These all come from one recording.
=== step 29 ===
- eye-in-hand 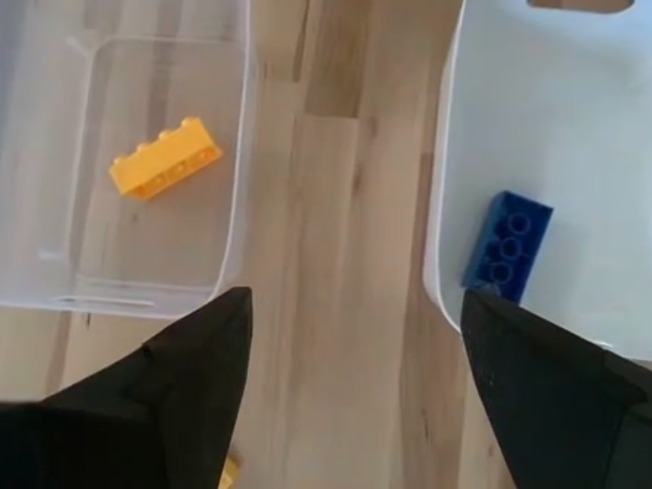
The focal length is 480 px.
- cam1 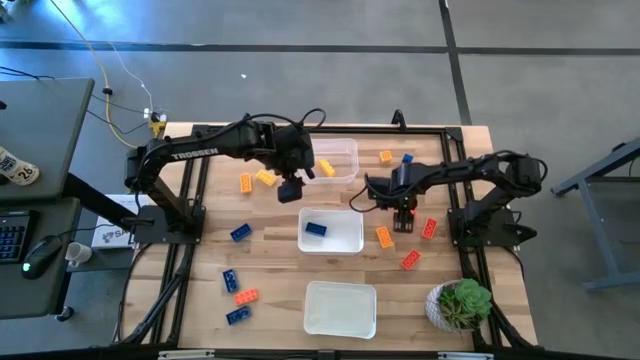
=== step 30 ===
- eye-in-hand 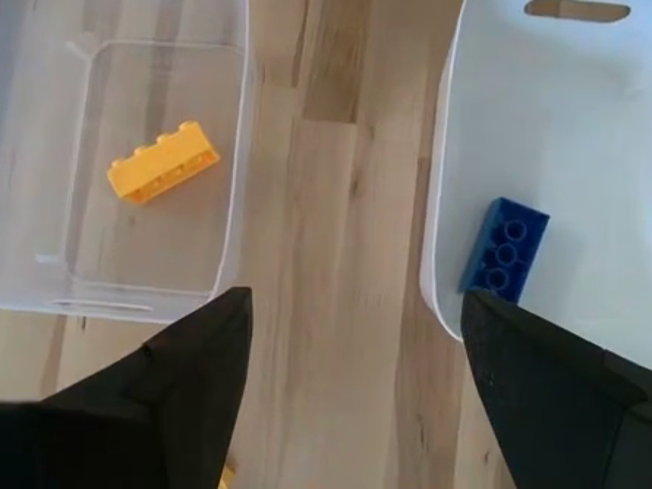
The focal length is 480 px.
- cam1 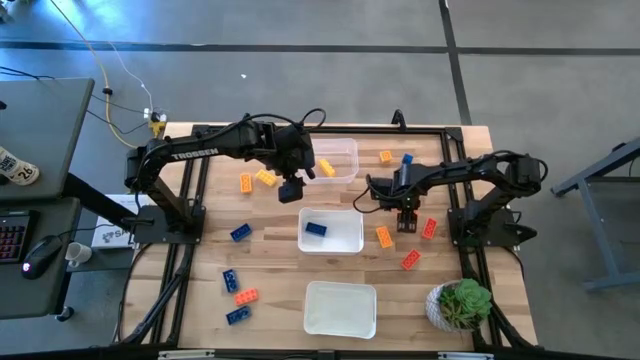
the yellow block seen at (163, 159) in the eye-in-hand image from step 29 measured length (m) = 0.066
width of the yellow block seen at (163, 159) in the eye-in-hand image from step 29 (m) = 0.032
